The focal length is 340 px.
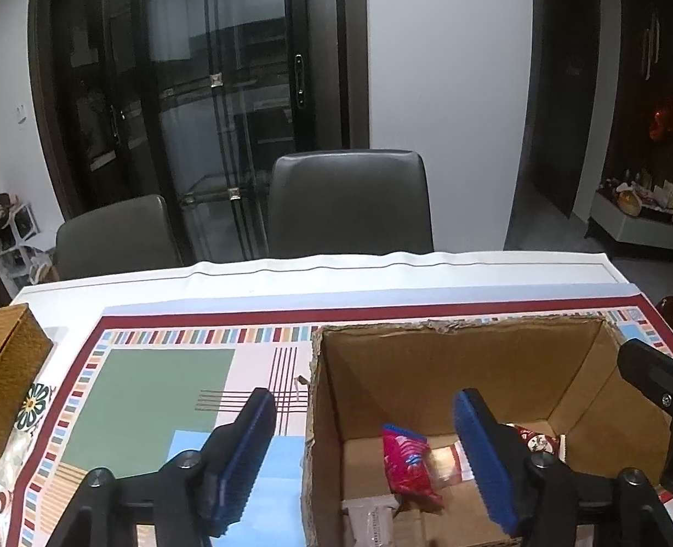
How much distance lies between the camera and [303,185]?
78.2 cm

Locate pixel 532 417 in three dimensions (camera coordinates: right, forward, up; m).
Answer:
(0.197, 0.276, -0.142)

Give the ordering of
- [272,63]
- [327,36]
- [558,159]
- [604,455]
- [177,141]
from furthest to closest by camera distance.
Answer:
[558,159] > [177,141] > [272,63] > [327,36] > [604,455]

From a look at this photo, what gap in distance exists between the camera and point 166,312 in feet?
1.61

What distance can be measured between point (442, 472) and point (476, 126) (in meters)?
1.18

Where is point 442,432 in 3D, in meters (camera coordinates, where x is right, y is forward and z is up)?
(0.099, 0.283, -0.149)

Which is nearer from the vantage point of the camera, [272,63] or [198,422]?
[198,422]

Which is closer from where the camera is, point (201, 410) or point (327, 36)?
point (201, 410)

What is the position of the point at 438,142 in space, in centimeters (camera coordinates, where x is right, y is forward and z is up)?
(36.2, 113.3, 48.6)

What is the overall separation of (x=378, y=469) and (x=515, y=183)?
1.28m

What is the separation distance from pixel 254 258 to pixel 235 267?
3.500 feet

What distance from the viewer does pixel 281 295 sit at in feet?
1.65

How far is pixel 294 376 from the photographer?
373 millimetres

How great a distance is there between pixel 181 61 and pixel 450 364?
1451mm

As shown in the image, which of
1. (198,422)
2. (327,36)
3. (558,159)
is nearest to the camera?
(198,422)

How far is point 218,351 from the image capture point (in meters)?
0.41

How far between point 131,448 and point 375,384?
0.957 ft

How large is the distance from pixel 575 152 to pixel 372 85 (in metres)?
2.13

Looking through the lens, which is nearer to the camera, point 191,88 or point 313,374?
point 313,374

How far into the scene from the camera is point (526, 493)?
0.05 meters

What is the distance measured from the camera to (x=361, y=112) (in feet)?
3.59

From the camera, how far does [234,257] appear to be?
1639 millimetres

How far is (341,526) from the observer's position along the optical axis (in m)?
0.20
